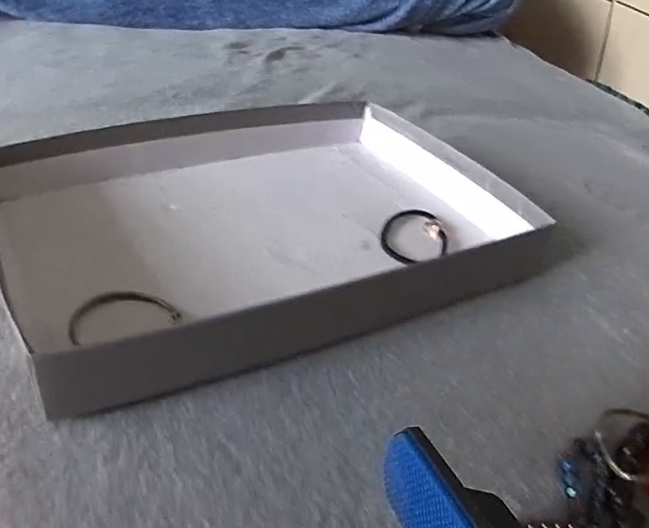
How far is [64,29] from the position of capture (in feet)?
2.36

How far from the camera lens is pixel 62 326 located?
22.0 cm

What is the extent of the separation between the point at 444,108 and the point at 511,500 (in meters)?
0.49

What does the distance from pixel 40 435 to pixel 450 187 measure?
1.002 feet

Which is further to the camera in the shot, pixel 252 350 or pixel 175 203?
pixel 175 203

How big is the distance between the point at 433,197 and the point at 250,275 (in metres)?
0.17

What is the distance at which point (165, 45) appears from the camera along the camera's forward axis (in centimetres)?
66.7

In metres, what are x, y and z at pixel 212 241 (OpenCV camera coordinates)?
(-0.061, -0.012, 0.297)

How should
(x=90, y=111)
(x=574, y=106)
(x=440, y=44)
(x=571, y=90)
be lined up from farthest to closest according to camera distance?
(x=440, y=44), (x=571, y=90), (x=574, y=106), (x=90, y=111)

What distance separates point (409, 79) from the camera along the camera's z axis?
27.09 inches

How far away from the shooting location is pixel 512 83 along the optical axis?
797 mm

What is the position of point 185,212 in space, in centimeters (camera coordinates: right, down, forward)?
(-8.2, -3.1, 31.8)

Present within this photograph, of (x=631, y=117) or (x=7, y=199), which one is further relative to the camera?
(x=631, y=117)

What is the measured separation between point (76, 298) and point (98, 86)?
33.7 centimetres

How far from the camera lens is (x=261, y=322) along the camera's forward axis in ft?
0.68

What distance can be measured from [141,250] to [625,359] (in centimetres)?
27.9

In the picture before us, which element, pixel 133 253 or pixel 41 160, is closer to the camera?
pixel 133 253

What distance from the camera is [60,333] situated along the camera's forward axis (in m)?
0.21

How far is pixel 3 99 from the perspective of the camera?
1.465ft

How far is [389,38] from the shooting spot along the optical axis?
93.0 cm

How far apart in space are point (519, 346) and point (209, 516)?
0.18m

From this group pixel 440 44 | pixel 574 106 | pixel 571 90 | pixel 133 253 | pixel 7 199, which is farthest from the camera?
pixel 440 44

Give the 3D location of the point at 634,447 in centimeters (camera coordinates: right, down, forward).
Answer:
(14.9, 7.8, 21.7)
